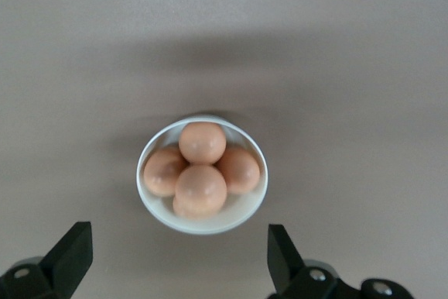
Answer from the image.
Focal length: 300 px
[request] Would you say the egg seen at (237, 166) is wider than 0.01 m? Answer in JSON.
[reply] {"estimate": true}
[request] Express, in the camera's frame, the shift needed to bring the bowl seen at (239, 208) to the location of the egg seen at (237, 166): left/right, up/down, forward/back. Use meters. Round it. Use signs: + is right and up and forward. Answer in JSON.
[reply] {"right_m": -0.01, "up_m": 0.05, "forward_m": -0.03}
